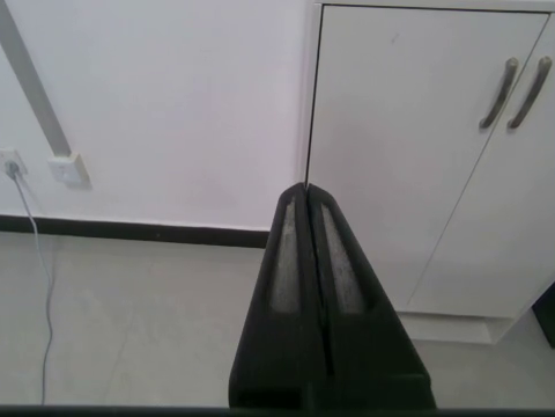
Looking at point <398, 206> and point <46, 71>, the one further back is point <46, 71>.
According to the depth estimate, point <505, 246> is 23.8 inches from the camera.
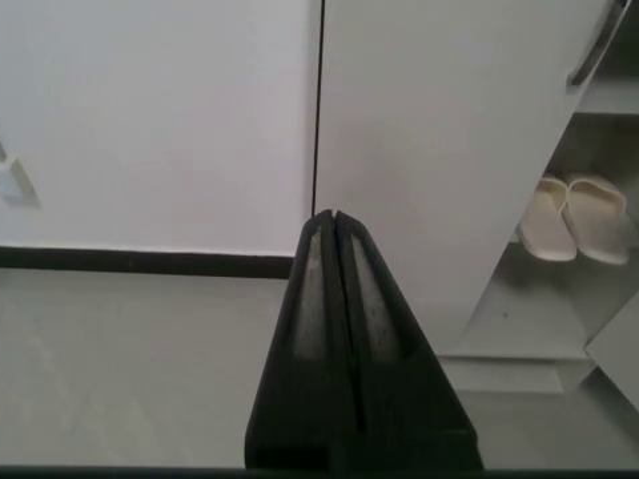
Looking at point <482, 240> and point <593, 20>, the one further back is point <482, 240>.
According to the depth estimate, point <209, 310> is 32.9 inches from the camera.
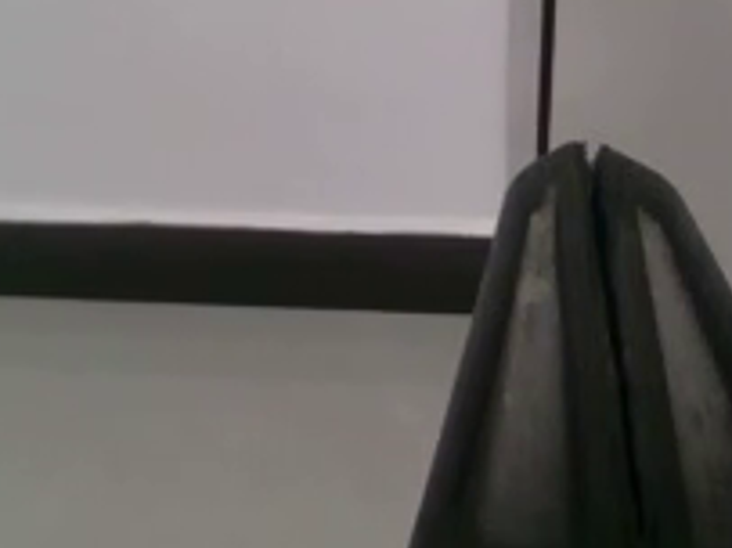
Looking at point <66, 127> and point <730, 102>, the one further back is point <66, 127>.
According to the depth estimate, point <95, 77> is 25.0 inches from the camera.
